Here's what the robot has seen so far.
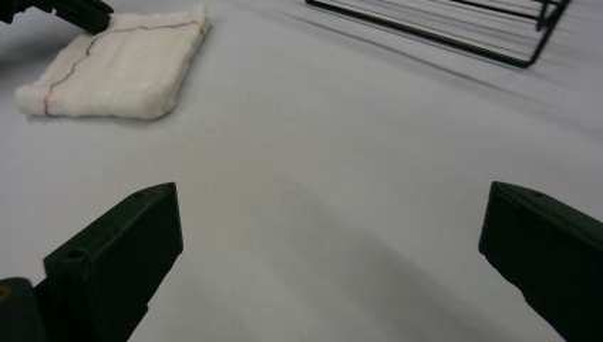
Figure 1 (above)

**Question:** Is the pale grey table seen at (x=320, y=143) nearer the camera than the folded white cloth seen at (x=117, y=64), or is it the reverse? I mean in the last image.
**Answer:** the pale grey table

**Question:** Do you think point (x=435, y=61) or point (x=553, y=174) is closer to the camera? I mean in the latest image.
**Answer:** point (x=553, y=174)

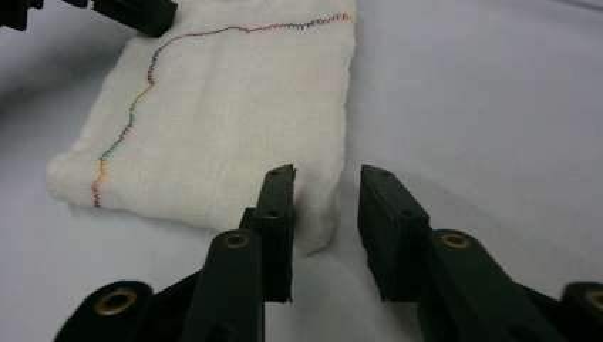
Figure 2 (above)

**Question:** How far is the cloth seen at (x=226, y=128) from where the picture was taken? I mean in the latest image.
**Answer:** 116 mm

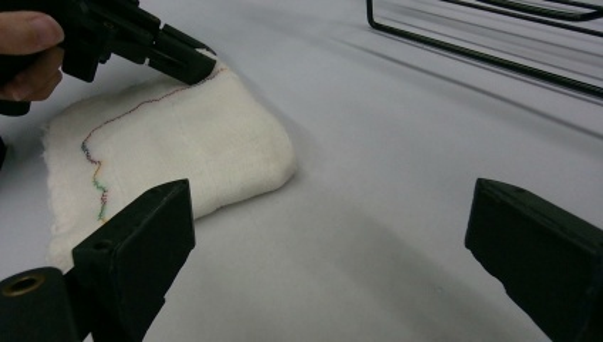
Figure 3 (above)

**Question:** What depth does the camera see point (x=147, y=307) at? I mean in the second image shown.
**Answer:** 54 mm

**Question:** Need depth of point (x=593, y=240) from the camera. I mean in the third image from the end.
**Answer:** 60 mm

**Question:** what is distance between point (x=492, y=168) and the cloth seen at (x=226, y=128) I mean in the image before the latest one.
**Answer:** 98 mm

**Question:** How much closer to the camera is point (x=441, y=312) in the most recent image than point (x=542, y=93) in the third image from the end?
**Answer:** 61 mm

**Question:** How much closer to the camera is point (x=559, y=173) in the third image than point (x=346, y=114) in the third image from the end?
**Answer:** 56 mm

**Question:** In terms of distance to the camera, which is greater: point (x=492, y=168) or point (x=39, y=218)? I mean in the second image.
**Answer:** point (x=39, y=218)

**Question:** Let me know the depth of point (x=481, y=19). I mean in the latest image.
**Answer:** 214 mm

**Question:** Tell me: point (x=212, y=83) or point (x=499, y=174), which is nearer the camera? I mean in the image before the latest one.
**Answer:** point (x=499, y=174)

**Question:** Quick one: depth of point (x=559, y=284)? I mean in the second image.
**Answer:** 89 mm

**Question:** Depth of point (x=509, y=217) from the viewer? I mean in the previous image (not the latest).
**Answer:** 101 mm

